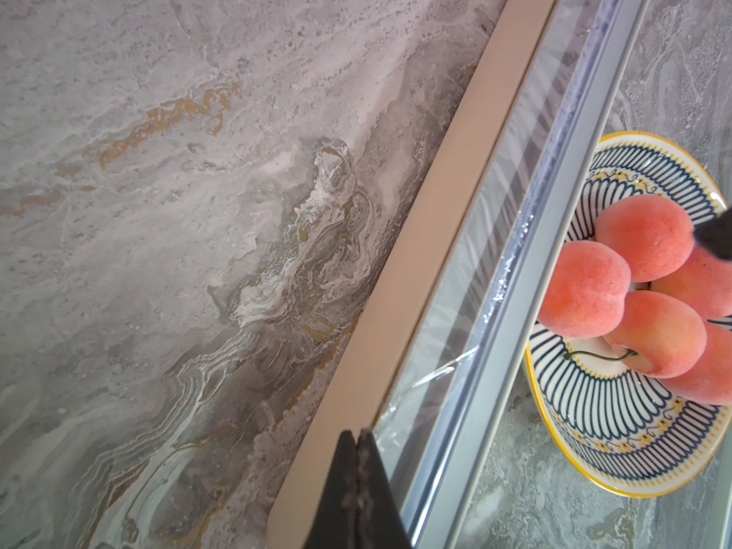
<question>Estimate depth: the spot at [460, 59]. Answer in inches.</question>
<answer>About 7.7 inches from the camera.</answer>
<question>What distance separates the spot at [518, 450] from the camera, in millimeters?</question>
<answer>The spot at [518, 450] sits about 202 millimeters away.</answer>
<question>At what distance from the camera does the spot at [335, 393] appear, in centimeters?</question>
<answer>I'd estimate 14.8 centimeters.</answer>
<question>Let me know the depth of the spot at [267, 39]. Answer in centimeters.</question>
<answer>It's about 15.6 centimeters away.</answer>
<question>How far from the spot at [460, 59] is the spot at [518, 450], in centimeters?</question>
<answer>I get 23.7 centimeters.</answer>
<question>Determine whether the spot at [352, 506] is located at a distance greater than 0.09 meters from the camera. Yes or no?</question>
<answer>no</answer>
